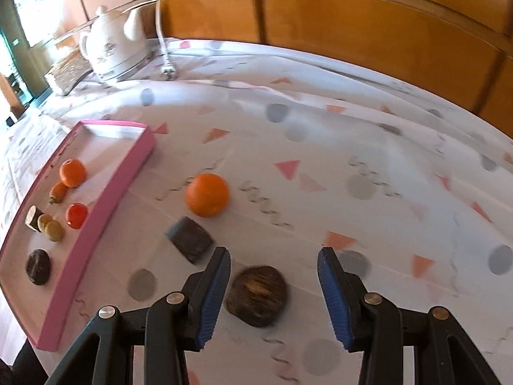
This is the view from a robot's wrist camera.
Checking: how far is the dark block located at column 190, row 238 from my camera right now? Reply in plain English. The range from the camera to the dark block located at column 190, row 238 is 7.0 in.
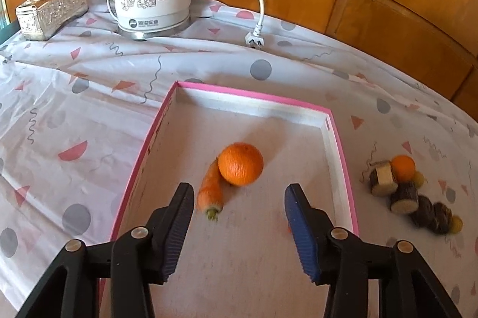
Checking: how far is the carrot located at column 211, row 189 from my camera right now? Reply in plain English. The range from the camera to the carrot located at column 211, row 189 is 7.3 in.
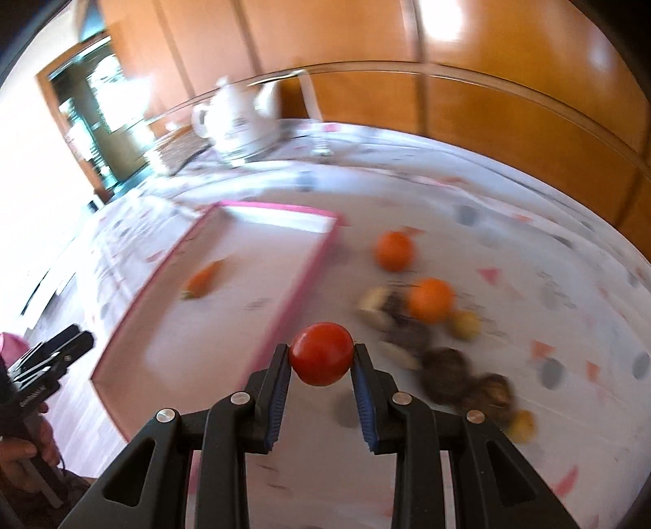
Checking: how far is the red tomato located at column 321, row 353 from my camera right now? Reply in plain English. The range from the camera to the red tomato located at column 321, row 353 is 4.2 in.
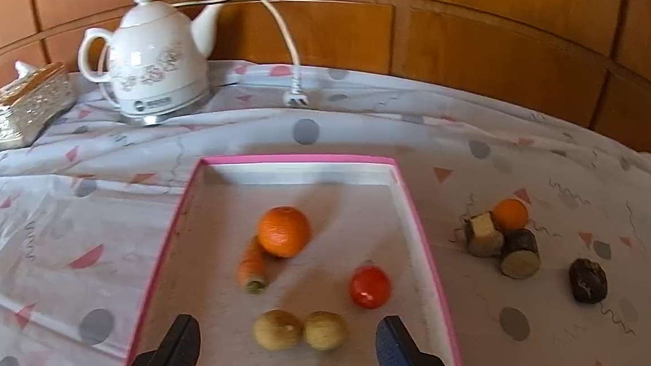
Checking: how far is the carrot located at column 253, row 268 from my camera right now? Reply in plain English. The range from the camera to the carrot located at column 253, row 268 is 9.3 in.
